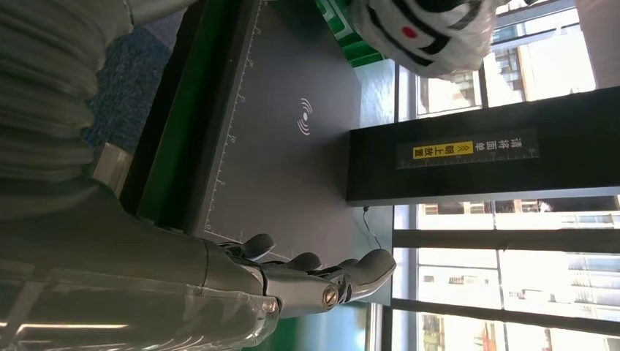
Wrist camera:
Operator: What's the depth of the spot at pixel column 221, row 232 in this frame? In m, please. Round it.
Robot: 0.29 m.
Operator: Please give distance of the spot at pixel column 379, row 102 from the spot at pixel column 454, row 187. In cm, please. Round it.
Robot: 51 cm.
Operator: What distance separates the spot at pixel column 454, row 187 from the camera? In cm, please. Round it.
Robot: 48 cm.
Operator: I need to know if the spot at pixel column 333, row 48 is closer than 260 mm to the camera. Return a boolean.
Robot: False
